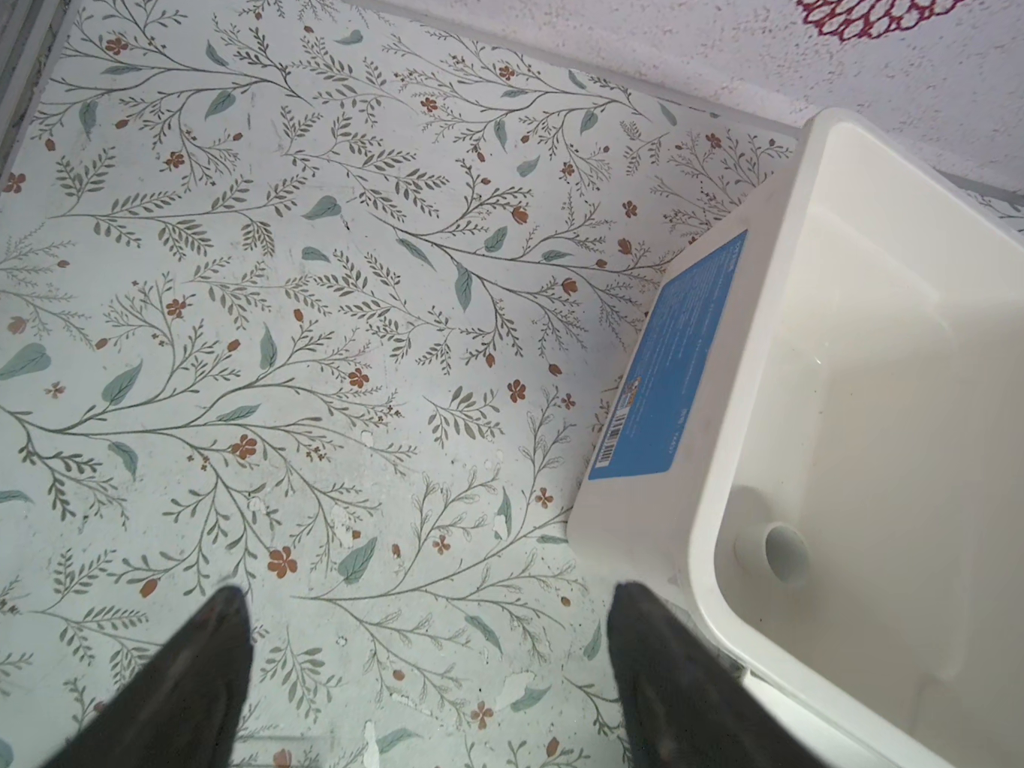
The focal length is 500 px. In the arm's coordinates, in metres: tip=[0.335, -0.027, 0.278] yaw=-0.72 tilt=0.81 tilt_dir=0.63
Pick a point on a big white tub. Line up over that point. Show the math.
Big white tub: pixel (754, 347)
Going straight down, the gripper lands at: (343, 535)
Gap right in the picture ≈ 0.195 m
Gap up in the picture ≈ 0.089 m
Picture right, in the arm's axes = (cos(yaw), sin(yaw)) = (cos(-0.72), sin(-0.72)) = (0.752, -0.659)
Picture up, in the arm's axes = (-sin(yaw), cos(yaw)) = (0.659, 0.752)
Move = gap right · picture right + gap up · picture up = 0.195 · (0.752, -0.659) + 0.089 · (0.659, 0.752) = (0.205, -0.062) m
Target = tip + move = (0.335, -0.027) + (0.205, -0.062) = (0.540, -0.089) m
Length of the move = √(0.205² + (-0.062)²) = 0.214 m
Lined up already (within 0.02 m)? 0.214 ≥ 0.02, so no
